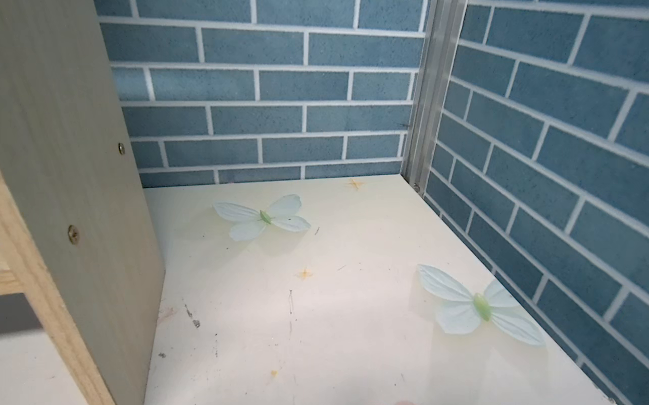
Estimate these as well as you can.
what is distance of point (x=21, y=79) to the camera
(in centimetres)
12.8 cm

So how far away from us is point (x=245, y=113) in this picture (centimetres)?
46.5 cm

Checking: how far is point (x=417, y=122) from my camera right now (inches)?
20.6 in

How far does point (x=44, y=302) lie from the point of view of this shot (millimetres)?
130 mm

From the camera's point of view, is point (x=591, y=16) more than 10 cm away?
yes

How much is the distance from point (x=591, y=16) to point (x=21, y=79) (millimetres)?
384 mm

